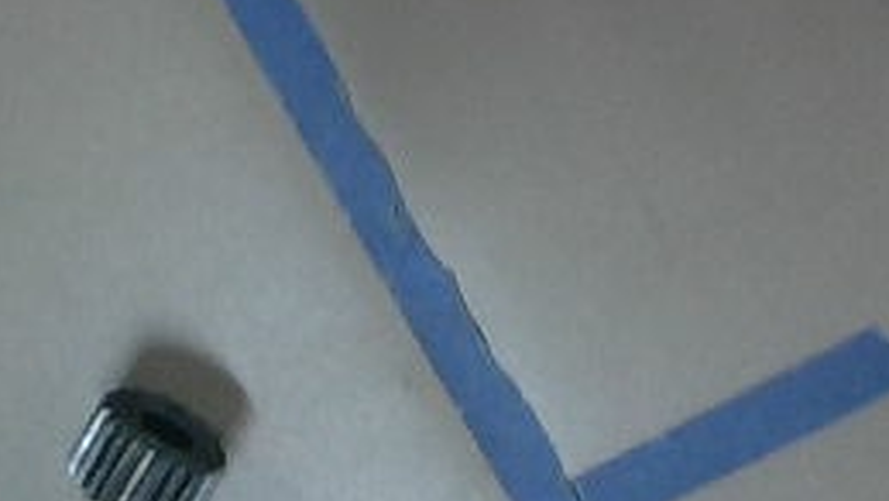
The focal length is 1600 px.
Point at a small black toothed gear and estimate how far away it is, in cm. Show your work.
Location: (145, 458)
Edge pixels: (88, 427), (207, 495)
Span in the image = sqrt((207 - 88)^2 + (495 - 427)^2) = 137 px
True span: about 2.1 cm
Distance = focal length * true span / span in the image = 1600 * 2.1 / 137 = 24.5 cm
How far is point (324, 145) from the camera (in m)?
0.239
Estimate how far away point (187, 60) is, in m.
0.241
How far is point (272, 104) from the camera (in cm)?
24.0
